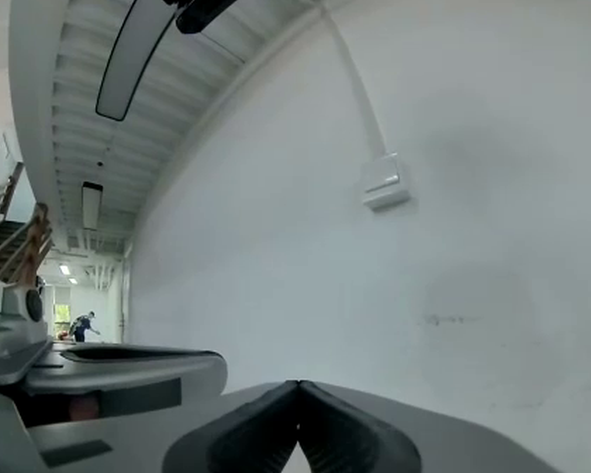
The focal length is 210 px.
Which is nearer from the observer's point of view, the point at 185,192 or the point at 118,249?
the point at 185,192

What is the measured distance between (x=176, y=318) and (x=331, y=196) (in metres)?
1.04

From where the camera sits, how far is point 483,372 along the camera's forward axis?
0.22 meters

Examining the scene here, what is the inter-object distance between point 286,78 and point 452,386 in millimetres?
1075

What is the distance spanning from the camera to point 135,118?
1.41 m

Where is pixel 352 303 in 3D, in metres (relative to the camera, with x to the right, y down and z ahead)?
(0.114, 0.132, 0.400)

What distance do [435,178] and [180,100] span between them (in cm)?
173.7

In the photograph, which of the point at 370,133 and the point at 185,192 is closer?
the point at 370,133

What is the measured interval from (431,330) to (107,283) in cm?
602.9

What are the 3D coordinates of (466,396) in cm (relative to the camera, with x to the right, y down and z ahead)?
(27.3, 24.2, 21.8)

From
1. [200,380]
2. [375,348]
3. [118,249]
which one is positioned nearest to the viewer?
[200,380]

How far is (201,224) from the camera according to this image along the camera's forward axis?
0.97 meters

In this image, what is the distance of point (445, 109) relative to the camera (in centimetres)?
36.2

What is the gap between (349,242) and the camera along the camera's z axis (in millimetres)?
439

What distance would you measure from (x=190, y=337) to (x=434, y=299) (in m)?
0.99

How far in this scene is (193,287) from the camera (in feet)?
3.01

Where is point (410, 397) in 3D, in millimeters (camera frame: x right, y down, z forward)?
(200, 274, 274)

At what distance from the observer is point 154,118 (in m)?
1.46

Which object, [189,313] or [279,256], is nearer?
[279,256]

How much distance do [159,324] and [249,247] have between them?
3.645 ft

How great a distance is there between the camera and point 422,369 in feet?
0.91

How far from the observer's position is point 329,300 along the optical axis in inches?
17.21

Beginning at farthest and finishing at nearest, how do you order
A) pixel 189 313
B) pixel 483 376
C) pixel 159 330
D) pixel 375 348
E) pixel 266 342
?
pixel 159 330 → pixel 189 313 → pixel 266 342 → pixel 375 348 → pixel 483 376
